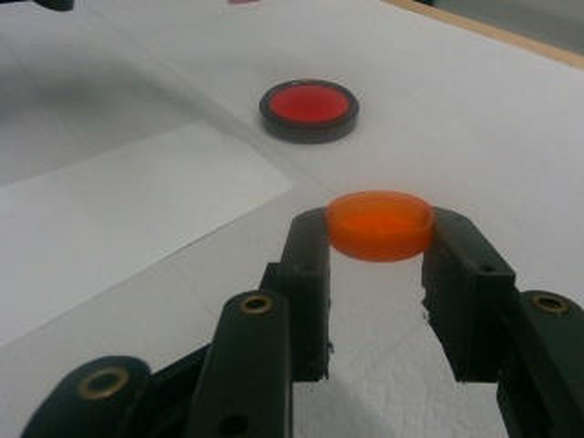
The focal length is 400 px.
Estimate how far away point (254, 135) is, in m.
0.264
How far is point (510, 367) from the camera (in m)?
0.071
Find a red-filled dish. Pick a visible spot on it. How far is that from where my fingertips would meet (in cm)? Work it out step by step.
Where the fingertips would meet: at (373, 241), depth ≈ 11.2 cm
Red-filled dish: at (309, 110), depth ≈ 26.8 cm
Forward = object depth − fingertip depth = 26.8 − 11.2 = 15.6 cm
Right of the fingertips ≈ -3.1 cm
Down from the fingertips ≈ -7.9 cm
Straight-line distance = √(forward² + right² + down²) = √(15.6² + (-3.1)² + (-7.9)²) = 17.8 cm
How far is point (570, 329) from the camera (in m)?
0.062
